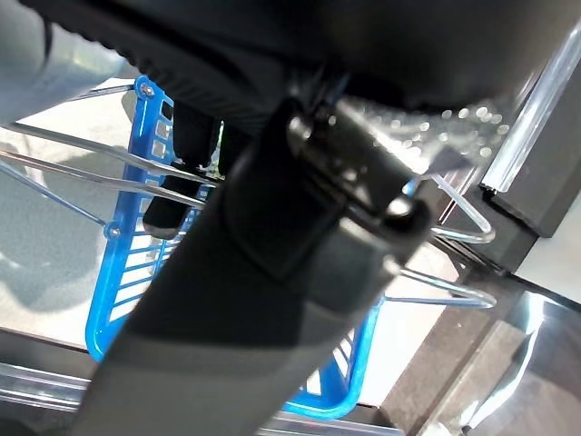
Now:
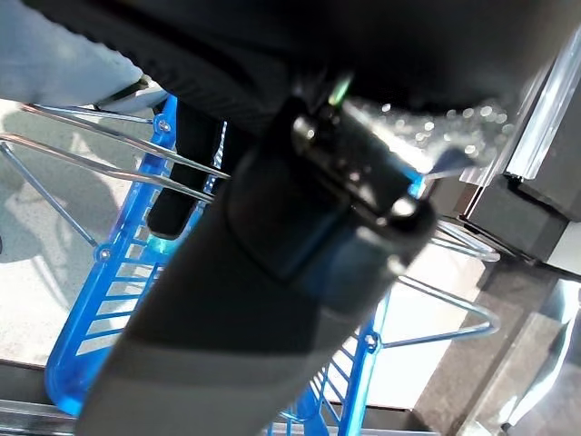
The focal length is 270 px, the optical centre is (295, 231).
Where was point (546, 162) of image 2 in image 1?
[518, 177]
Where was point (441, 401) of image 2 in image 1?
[407, 401]
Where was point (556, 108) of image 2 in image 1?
[532, 129]
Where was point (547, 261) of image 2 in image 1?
[515, 272]
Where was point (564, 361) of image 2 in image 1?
[525, 370]
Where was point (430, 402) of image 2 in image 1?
[397, 401]
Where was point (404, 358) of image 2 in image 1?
[375, 355]
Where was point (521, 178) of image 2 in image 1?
[495, 190]
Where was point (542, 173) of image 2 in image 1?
[514, 188]
